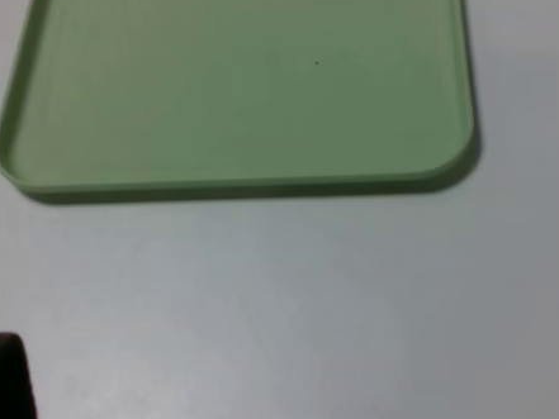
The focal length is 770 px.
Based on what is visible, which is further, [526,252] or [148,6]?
[148,6]

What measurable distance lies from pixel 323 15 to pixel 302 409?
9.17 inches

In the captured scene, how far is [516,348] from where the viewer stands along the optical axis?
1.130 ft

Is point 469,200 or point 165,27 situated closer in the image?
point 469,200

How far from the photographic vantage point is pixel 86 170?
1.376ft

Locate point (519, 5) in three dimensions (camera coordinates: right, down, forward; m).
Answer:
(0.139, -0.119, 0.442)

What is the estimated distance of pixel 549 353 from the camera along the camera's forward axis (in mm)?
342

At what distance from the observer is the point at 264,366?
355mm

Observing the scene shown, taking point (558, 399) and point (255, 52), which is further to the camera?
point (255, 52)

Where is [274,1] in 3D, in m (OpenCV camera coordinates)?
(-0.003, -0.126, 0.466)

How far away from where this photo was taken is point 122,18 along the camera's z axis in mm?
473

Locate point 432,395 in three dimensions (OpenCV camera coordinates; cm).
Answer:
(6.7, 8.1, 33.9)

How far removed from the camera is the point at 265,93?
0.432 m

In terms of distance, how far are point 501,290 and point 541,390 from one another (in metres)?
0.048

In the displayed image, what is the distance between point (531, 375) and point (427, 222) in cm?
8.7

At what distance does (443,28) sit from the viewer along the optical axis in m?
0.439

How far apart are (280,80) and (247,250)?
107 millimetres

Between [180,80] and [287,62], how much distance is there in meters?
0.062

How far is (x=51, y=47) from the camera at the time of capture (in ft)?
1.535

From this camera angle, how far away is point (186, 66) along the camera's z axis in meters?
0.448

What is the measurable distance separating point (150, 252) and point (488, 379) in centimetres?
17.3
